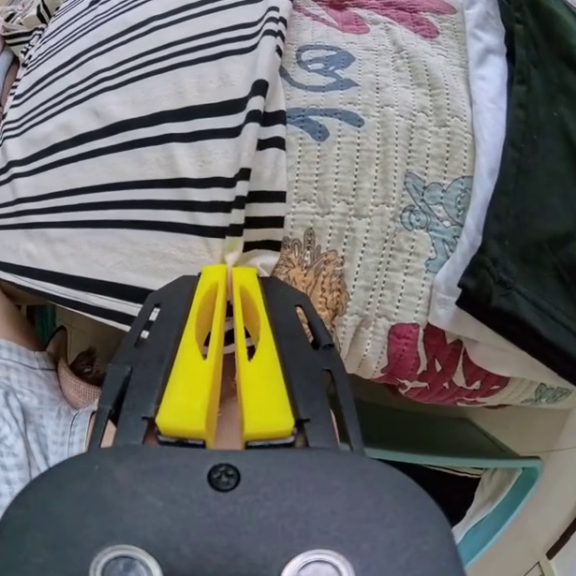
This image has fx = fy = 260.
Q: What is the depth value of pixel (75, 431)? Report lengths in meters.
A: 0.278 m
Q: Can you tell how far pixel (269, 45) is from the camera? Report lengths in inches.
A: 6.3 in
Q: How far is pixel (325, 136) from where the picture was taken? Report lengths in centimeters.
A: 16.9 cm
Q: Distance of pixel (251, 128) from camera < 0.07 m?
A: no
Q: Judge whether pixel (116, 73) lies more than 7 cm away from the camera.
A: yes
